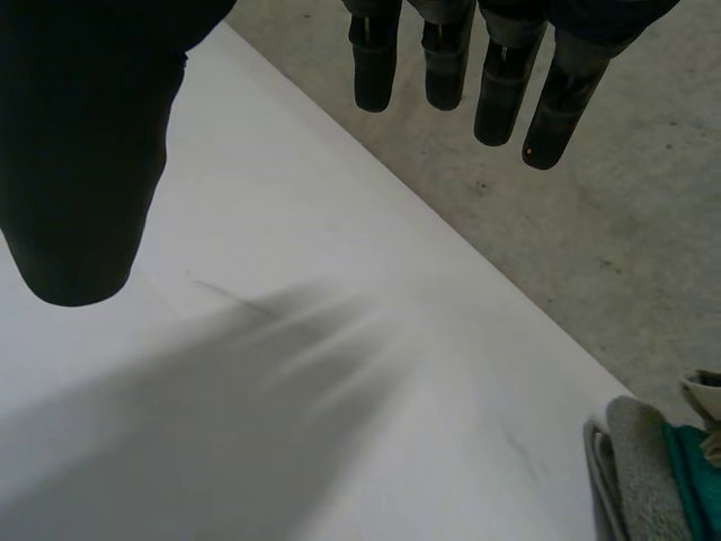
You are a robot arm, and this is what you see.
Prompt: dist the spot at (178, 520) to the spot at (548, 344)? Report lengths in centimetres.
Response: Somewhere around 48.5 cm.

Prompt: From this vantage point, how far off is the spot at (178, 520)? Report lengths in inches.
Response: It's about 5.5 in away.

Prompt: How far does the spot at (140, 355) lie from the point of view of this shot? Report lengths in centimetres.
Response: Roughly 17.5 cm from the viewpoint.

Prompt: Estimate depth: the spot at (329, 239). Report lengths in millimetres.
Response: The spot at (329, 239) sits about 363 mm away.

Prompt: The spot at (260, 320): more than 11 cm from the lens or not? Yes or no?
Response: Yes

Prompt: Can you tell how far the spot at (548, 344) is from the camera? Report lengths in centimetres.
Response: The camera is 53.0 cm from the spot at (548, 344).

